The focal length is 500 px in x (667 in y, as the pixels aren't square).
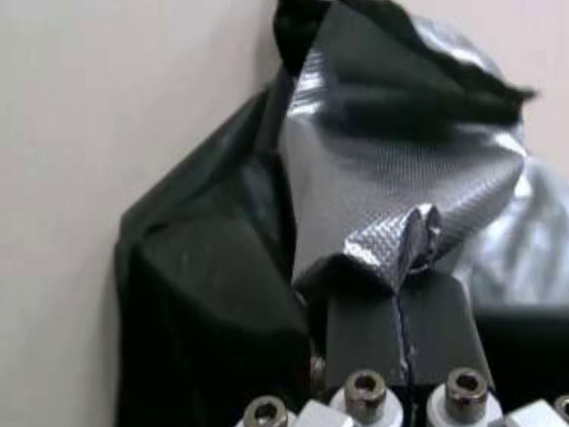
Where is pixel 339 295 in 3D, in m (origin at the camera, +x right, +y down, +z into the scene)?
(0.015, 0.017, 0.132)

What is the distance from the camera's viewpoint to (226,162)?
0.922 feet

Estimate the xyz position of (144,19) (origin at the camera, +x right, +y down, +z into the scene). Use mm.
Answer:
(-78, -81, 292)

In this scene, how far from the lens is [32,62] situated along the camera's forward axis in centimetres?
27.0

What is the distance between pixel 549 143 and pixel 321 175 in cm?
37.2

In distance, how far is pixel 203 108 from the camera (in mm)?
304

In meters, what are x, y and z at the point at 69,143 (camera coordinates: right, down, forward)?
(-0.112, -0.027, 0.275)

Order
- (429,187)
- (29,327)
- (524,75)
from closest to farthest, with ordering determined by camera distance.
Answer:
(429,187) → (29,327) → (524,75)

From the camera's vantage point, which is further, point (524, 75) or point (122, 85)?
point (524, 75)

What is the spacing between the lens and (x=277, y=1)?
317 mm

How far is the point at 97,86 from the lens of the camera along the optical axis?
0.925ft

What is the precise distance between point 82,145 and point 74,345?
0.080 metres

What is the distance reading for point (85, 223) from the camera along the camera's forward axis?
27.7cm

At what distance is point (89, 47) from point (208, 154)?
7.5 centimetres

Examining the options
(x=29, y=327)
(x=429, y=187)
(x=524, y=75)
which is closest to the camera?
(x=429, y=187)

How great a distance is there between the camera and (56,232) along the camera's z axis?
27.2 cm

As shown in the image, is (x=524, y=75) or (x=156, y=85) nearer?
(x=156, y=85)

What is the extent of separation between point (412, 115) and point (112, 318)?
0.192 meters

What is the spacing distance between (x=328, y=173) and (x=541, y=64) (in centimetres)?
37.1

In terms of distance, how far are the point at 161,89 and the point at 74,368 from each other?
0.124 m

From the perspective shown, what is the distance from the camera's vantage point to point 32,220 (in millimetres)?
268

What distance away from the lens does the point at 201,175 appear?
27.7cm

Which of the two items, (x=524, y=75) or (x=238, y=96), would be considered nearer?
(x=238, y=96)
